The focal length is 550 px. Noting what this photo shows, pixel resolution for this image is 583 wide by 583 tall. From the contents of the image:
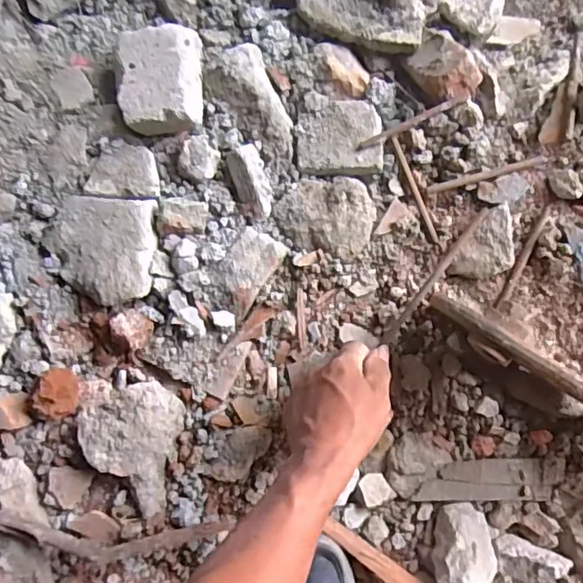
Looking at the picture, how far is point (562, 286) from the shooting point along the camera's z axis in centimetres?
51.3

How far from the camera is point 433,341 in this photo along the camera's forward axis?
0.509 m

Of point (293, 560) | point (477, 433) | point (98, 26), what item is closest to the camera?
point (293, 560)

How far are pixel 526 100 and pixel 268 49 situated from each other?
25.8 cm

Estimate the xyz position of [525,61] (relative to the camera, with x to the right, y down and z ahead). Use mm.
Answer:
(231, -228, 544)

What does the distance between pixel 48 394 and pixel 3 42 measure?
0.374 meters

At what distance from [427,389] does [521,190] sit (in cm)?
20.9

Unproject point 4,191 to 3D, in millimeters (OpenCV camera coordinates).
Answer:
(-287, -100, 549)

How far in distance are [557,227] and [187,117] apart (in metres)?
0.359

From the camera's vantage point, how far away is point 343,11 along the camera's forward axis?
0.549 metres

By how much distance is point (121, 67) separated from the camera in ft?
1.723

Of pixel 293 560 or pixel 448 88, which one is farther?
pixel 448 88

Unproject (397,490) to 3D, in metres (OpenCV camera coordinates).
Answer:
(0.097, 0.181, 0.501)

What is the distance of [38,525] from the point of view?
488 mm

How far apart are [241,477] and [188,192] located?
0.901ft

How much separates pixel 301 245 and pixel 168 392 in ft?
0.607

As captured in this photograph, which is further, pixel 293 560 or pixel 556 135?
pixel 556 135

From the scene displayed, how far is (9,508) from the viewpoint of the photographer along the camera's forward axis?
500mm

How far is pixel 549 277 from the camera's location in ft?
1.690

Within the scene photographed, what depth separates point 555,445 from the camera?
502 mm

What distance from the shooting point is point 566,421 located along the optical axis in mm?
501

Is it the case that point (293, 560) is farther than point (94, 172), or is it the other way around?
point (94, 172)

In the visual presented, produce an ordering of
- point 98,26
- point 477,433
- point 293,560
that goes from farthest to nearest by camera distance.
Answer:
point 98,26 > point 477,433 > point 293,560
